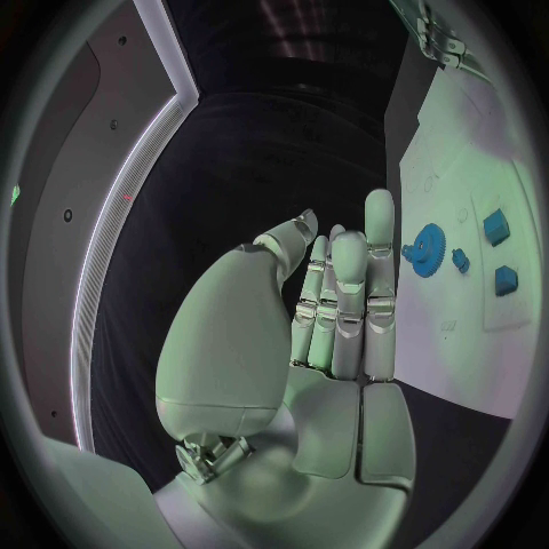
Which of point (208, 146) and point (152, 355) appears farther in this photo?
point (208, 146)

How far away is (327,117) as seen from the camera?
0.695 meters

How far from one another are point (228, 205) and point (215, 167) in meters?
0.245

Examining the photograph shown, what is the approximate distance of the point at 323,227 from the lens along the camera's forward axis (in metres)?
0.629

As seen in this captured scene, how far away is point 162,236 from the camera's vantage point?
71.9cm

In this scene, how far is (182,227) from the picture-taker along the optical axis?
0.714 m

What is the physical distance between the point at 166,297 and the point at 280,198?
687mm

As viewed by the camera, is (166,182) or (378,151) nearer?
(378,151)

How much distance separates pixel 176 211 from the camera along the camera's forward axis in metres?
0.735

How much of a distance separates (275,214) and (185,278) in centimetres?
48.7

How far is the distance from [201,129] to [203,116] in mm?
161

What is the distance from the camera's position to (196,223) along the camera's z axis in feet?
2.324

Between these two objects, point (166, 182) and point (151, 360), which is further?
point (166, 182)

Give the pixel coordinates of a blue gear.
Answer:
[429,245]

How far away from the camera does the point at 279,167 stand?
2.302 feet

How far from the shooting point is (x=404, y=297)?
21.4cm

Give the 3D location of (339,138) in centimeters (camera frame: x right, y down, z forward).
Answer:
(33.5, -58.6, 66.4)

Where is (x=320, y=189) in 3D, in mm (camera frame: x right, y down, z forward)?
(204, -318, 653)
